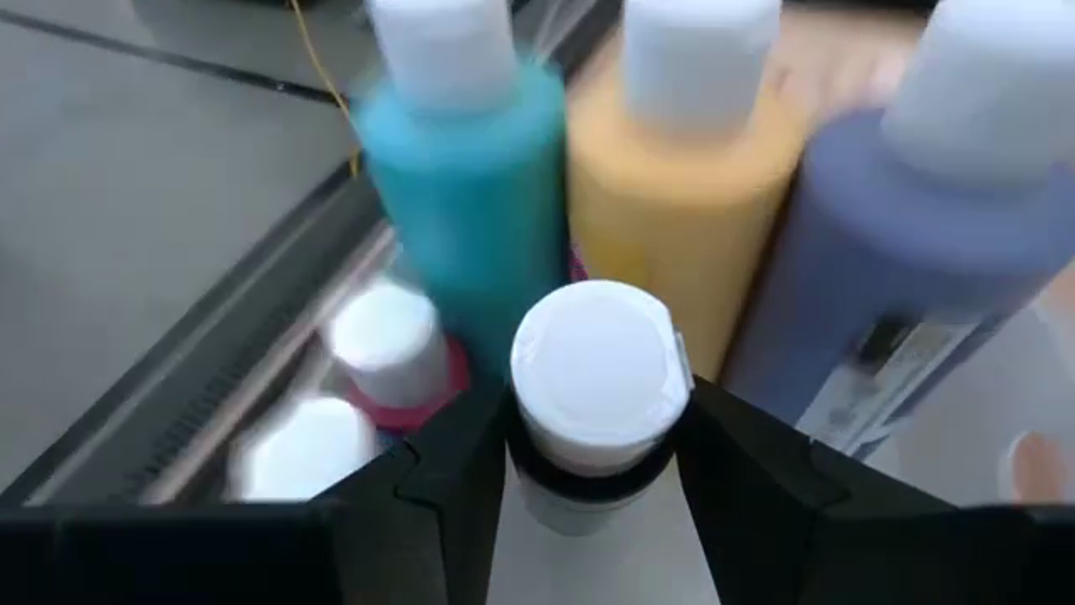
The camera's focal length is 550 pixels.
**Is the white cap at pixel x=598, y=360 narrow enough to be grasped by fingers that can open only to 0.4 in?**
No

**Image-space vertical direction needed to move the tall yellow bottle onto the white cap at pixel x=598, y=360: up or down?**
down

